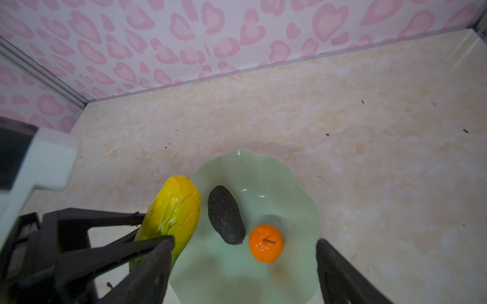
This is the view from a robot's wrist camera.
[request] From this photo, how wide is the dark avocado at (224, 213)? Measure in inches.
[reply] approximately 1.9 in
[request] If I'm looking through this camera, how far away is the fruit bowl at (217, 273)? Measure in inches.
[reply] approximately 10.4 in
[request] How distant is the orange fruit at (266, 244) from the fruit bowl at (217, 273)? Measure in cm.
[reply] approximately 9.5 cm
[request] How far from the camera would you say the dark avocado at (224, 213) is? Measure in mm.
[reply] approximately 265 mm
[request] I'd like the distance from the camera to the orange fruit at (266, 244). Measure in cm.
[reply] approximately 23.7 cm
